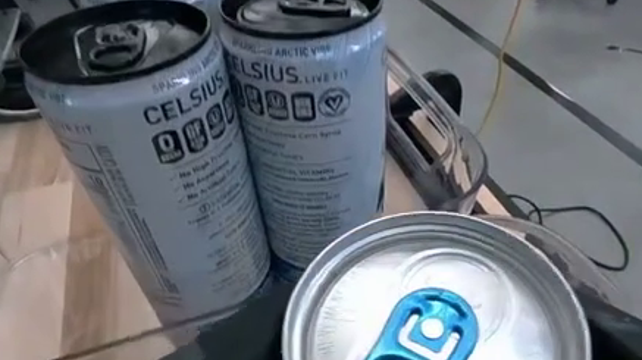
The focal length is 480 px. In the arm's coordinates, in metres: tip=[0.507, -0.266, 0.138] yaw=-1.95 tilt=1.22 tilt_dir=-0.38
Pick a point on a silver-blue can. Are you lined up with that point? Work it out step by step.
Silver-blue can: pixel (434, 350)
Spot straight below the gripper: (417, 302)
Gap right in the picture: about 0.001 m
Gap up in the picture: about -0.023 m
Picture right, in the arm's axes = (cos(yaw), sin(yaw)) = (cos(-1.95), sin(-1.95)) = (-0.370, -0.929)
Picture up, in the arm's axes = (-sin(yaw), cos(yaw)) = (0.929, -0.370)
Move = gap right * picture right + gap up * picture up = 0.001 * (-0.370, -0.929) + (-0.023) * (0.929, -0.370) = (-0.022, 0.008) m
Goal = tip + move = (0.507, -0.266) + (-0.022, 0.008) = (0.485, -0.258) m
Length of the move = sqrt((-0.022)^2 + 0.008^2) = 0.023 m
Lined up (within 0.02 m)? 0.023 >= 0.02, so no
